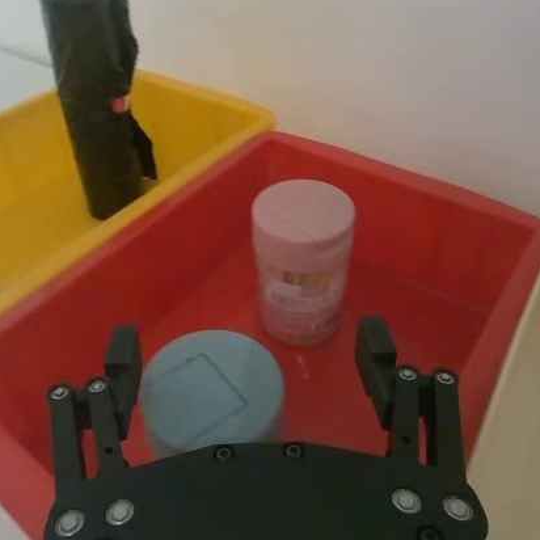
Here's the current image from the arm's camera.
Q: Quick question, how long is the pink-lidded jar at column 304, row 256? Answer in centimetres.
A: 8.8
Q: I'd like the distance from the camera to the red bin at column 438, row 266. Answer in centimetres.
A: 29.4
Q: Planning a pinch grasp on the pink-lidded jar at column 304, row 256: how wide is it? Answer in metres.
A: 0.045
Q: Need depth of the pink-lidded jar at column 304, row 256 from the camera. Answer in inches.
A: 9.3
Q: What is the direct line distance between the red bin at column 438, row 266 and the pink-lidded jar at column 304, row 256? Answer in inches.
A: 4.0
